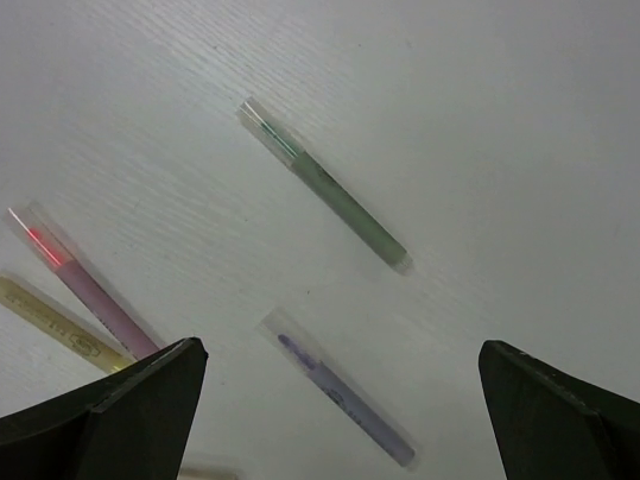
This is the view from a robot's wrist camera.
1. Looking at the image, how far left or right of the fingertips is the green pen at x=252, y=113 (inches)?
left: 1.8
2. How far must I translate sideways so my jaws align with the yellow pen at x=1, y=288 (inches)?
left: 7.0
3. So how far away from us is the yellow pen at x=1, y=288 in this picture (inches)?
9.6
4. Based on this wrist cam shot, is the pink pen at x=30, y=226 left of where the TCP is now? (Y/N)
Y
